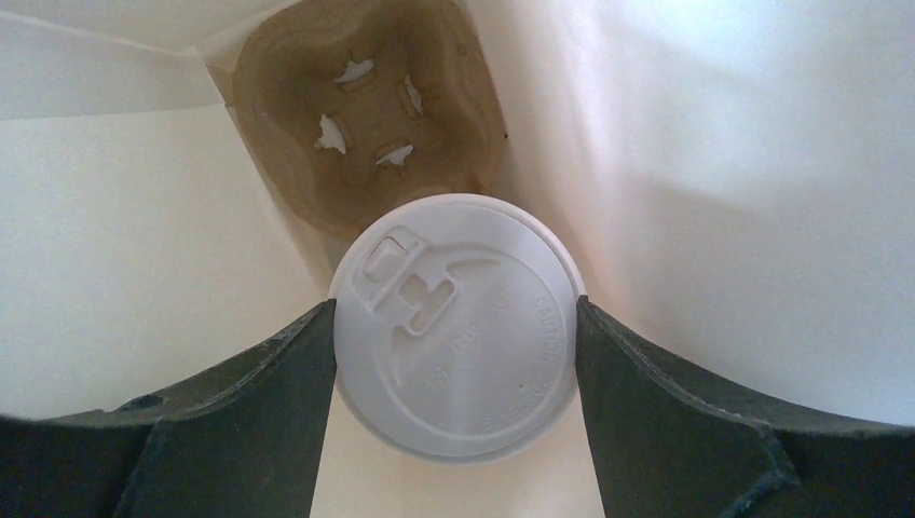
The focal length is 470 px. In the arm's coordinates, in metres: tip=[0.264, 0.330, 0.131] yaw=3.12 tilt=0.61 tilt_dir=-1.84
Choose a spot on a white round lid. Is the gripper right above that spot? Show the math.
White round lid: at (455, 286)
Going straight down, the gripper lands at: (456, 311)
Gap right in the image ≈ -0.001 m
Gap up in the image ≈ 0.009 m
Image right, in the arm's axes = (cos(yaw), sin(yaw)) = (cos(3.12), sin(3.12)) = (-1.000, 0.022)
Image up, in the arm's axes = (-sin(yaw), cos(yaw)) = (-0.022, -1.000)
Move = gap right × image right + gap up × image up = -0.001 × (-1.000, 0.022) + 0.009 × (-0.022, -1.000) = (0.001, -0.009) m
Target = tip + move = (0.264, 0.330) + (0.001, -0.009) = (0.265, 0.321) m
Length of the move = √(0.001² + (-0.009)²) = 0.009 m
Lined up (within 0.02 m)? 0.009 < 0.02, so yes
